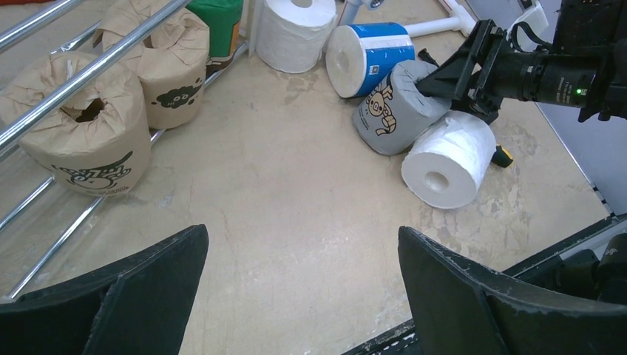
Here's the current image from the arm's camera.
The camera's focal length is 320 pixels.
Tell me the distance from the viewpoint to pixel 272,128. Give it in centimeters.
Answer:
About 49.0 centimeters.
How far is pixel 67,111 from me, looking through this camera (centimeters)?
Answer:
Somewhere near 28.3 centimeters.
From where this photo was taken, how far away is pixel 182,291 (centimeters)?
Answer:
The depth is 12.0 centimeters.
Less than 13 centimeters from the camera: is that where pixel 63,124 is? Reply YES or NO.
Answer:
NO.
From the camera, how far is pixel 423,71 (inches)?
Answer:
Looks like 18.4 inches.
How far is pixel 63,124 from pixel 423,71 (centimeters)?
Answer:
I'd say 43.6 centimeters.
